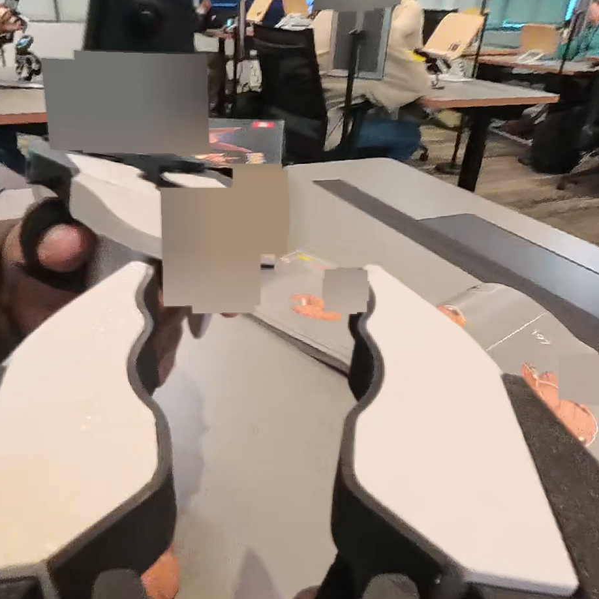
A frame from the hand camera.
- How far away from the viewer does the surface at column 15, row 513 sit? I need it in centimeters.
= 6.4
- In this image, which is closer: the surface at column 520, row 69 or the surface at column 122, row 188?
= surface at column 122, row 188
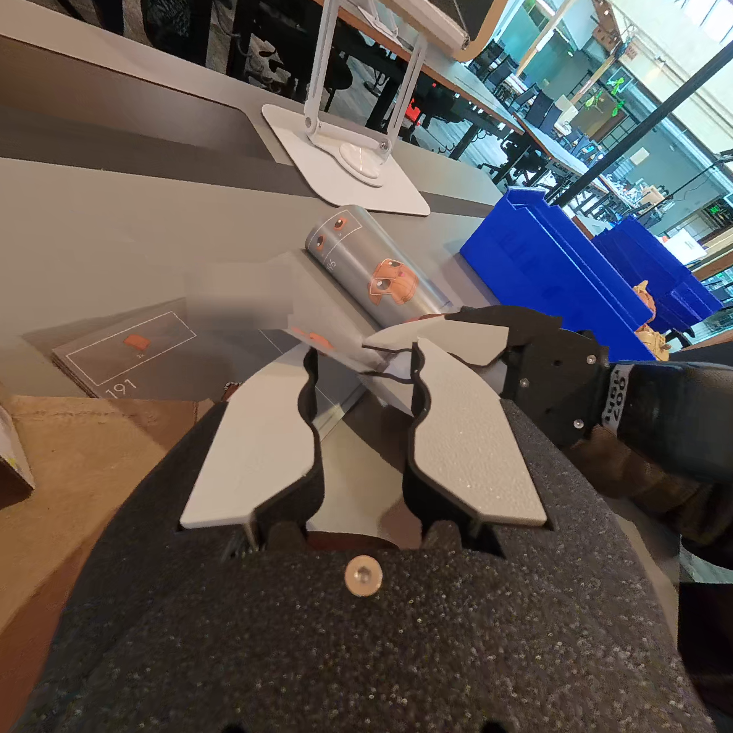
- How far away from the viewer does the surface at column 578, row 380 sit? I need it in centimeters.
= 18.9
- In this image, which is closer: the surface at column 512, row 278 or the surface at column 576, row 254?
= surface at column 512, row 278
